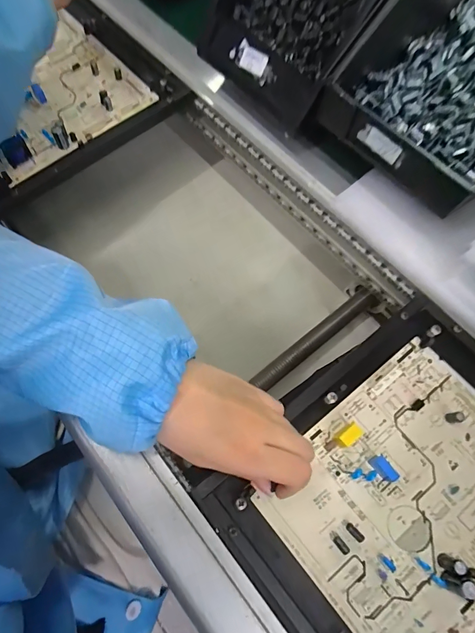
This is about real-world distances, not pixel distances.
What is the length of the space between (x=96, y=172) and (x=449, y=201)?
14.56 inches

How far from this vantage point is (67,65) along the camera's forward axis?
1.291 feet

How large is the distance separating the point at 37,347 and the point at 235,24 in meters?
0.351

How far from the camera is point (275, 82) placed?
345 mm

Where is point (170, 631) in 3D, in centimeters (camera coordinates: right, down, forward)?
(-16.1, 71.6, 76.6)

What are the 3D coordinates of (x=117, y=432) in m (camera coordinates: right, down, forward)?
(-0.076, 0.072, 0.206)

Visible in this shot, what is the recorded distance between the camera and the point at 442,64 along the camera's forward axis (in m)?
0.355

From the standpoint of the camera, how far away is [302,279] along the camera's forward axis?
455mm

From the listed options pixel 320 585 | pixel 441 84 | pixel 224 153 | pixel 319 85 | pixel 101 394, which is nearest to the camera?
pixel 101 394

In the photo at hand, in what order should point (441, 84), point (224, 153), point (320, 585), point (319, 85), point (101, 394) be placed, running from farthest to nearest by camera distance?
point (224, 153), point (441, 84), point (319, 85), point (320, 585), point (101, 394)

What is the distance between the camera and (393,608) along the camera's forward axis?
0.859ft

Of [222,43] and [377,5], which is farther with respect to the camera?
[222,43]

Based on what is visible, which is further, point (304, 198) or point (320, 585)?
point (304, 198)

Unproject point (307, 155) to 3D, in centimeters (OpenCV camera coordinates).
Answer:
(6.2, -16.1, 38.5)

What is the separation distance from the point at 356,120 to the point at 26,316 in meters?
0.291

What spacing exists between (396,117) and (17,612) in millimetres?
469

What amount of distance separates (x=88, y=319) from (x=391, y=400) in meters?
0.250

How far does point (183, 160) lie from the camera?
1.687 feet

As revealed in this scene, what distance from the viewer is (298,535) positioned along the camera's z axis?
26.9 cm

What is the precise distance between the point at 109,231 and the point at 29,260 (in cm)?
22.3

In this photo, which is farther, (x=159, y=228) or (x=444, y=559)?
(x=159, y=228)

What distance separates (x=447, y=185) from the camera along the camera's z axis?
0.962 feet

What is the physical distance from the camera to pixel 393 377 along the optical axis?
31.9 centimetres
